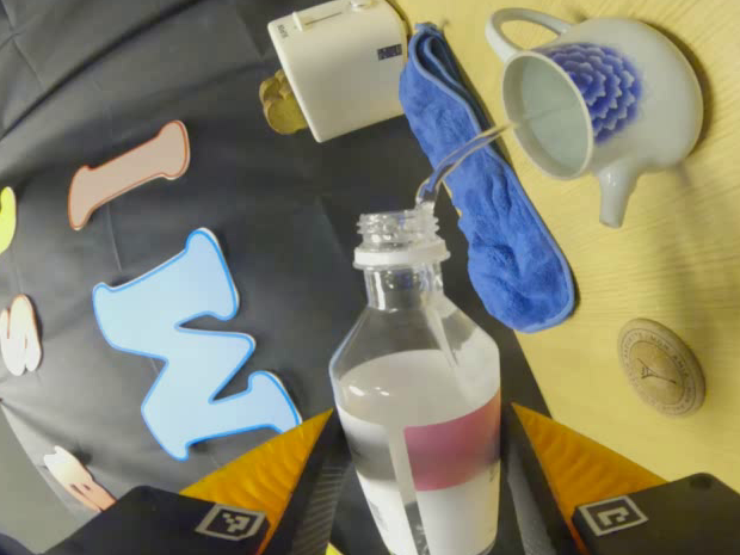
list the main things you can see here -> A clear bottle held by the gripper, a white pot with a blue flower, a blue cloth, a round wooden disc, a small white toaster-like item and colorful letter cutouts.
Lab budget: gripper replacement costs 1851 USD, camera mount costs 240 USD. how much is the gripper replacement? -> 1851 USD
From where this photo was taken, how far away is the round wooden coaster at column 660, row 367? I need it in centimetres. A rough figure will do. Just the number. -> 22
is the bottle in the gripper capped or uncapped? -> Uncapped
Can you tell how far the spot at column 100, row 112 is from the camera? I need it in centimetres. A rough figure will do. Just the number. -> 54
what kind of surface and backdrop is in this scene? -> A light wood-look tabletop with a dark cloth backdrop behind it.
